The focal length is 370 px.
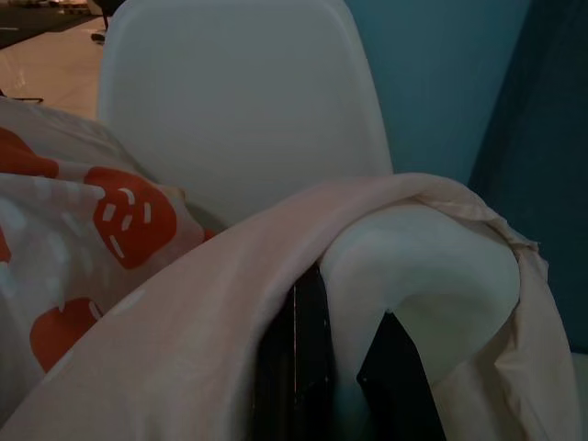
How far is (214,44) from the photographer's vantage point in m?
0.368

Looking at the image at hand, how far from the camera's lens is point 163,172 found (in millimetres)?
417

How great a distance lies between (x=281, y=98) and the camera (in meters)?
0.381

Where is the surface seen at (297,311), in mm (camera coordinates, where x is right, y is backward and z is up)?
(1, -73, -19)

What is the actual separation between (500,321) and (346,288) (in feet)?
0.210

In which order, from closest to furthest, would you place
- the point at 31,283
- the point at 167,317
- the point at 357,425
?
the point at 357,425 < the point at 167,317 < the point at 31,283

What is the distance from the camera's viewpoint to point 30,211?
20.3 cm

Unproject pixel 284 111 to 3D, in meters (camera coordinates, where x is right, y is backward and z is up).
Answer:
(-0.010, -0.385, 0.108)

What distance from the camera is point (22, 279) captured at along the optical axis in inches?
7.50

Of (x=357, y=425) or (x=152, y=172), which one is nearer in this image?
(x=357, y=425)

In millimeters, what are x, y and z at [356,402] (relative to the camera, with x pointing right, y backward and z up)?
(12, -68, -34)

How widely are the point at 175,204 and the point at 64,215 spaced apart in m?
0.092

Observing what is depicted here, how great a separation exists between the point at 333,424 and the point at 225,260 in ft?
0.158

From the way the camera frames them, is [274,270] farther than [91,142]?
No

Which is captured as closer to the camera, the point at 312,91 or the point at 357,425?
the point at 357,425

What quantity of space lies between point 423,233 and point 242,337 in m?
0.054

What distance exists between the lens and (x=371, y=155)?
385mm

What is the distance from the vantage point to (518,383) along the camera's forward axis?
0.379ft

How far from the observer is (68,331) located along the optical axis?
199 millimetres

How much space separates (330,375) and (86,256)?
0.211 metres

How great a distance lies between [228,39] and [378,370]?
14.47 inches

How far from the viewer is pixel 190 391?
74 millimetres

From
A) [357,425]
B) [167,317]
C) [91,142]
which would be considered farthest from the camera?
[91,142]
